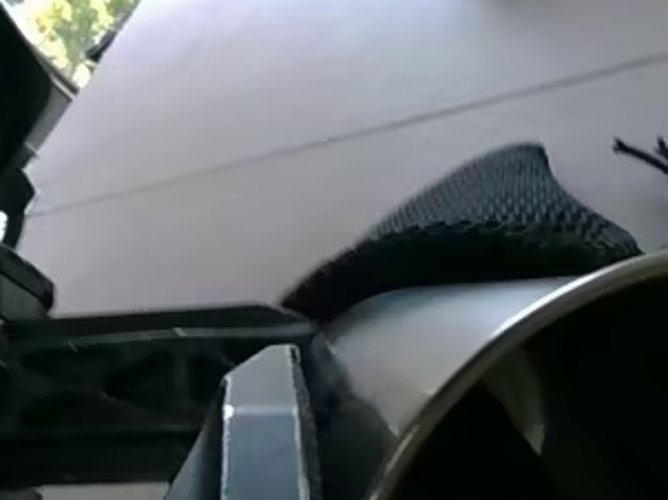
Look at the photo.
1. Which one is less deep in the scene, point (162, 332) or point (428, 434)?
Going with point (428, 434).
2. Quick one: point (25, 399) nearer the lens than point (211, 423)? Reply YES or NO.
NO
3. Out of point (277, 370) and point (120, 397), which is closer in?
Point (277, 370), I think.
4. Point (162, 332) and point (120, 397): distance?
I'd say 1.2 centimeters.
